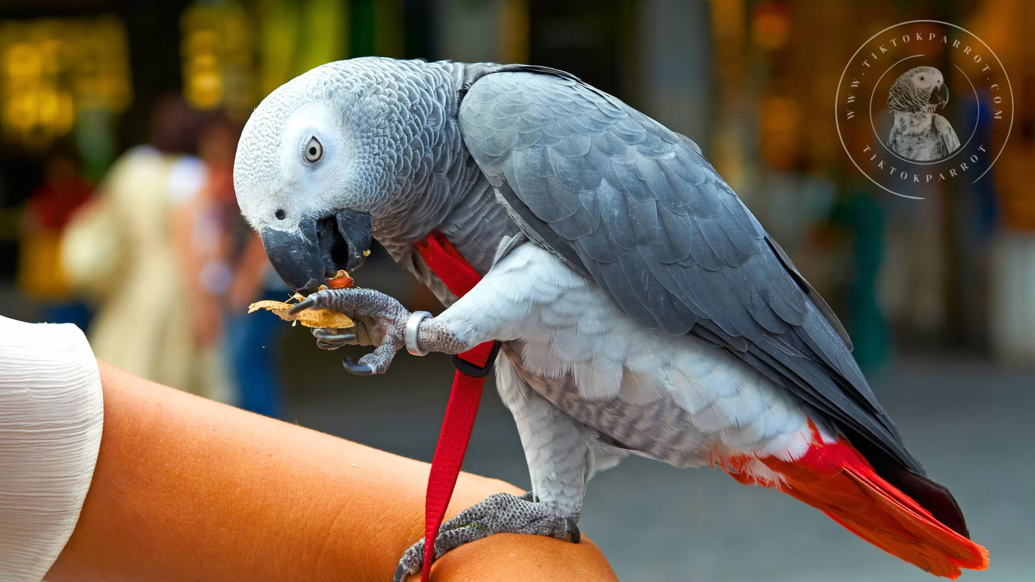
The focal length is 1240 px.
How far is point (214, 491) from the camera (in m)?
0.44
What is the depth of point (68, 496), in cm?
41.9
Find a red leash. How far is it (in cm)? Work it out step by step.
Pixel: (460, 392)
Opposite edges: (429, 579), (454, 246)
Apparent size = √((454 − 429)² + (579 − 246)²) = 334 px
Real size ≈ 11.9 cm
Distance = focal length × real size / apparent size = 1240 × 11.9 / 334 = 44.2 cm
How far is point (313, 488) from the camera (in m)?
0.45
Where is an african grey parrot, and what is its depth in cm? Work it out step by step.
Pixel: (581, 290)
Opposite edges: (265, 99), (984, 554)
Apparent size = √((984 − 265)² + (554 − 99)²) = 851 px
Real size ≈ 30.6 cm
Distance = focal length × real size / apparent size = 1240 × 30.6 / 851 = 44.6 cm
